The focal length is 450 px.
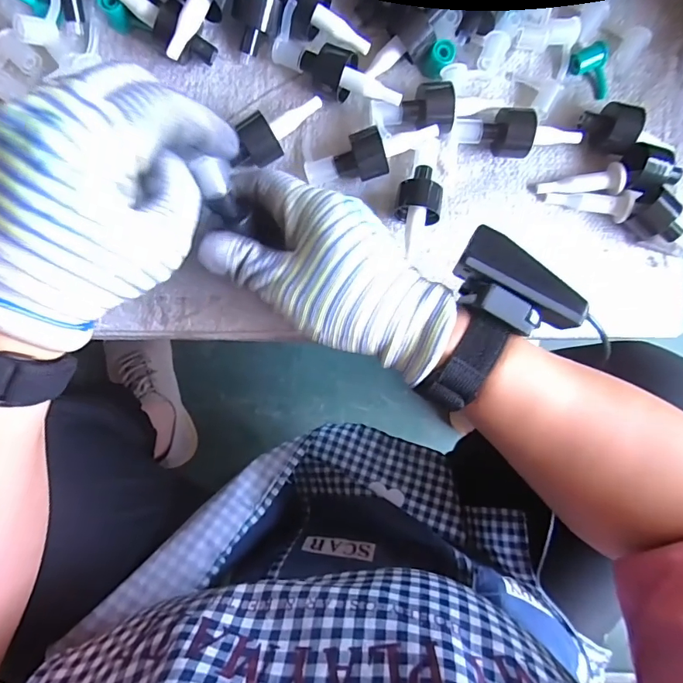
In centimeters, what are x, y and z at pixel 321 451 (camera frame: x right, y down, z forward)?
(-1.8, 9.8, 40.8)

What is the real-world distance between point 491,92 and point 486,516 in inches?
12.45

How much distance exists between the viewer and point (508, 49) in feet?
1.022

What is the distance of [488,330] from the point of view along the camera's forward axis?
0.780ft

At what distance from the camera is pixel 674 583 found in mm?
206

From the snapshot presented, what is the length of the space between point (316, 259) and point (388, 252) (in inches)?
1.56

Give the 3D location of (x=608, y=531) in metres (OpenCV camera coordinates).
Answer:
(0.144, 0.103, 0.246)

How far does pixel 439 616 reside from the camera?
20.4 cm

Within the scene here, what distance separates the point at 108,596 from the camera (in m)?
0.315

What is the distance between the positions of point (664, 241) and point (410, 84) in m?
0.214

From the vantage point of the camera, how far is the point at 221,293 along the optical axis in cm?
31.6

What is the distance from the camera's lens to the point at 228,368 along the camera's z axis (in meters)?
0.716

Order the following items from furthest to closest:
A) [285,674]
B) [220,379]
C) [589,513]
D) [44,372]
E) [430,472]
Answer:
[220,379], [430,472], [589,513], [44,372], [285,674]

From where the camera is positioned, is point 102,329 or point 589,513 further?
point 102,329

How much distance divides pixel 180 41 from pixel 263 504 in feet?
1.065

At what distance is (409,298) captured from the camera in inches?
9.23

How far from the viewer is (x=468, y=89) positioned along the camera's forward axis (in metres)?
0.316

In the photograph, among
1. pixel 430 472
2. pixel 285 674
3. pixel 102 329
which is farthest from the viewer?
pixel 430 472

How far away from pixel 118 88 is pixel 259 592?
0.234m

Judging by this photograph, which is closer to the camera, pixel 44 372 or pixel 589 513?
pixel 44 372

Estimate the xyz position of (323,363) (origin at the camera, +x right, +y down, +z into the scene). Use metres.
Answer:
(-0.029, 0.035, 0.726)

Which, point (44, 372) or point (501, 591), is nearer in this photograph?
point (44, 372)

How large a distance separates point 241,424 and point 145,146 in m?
0.575
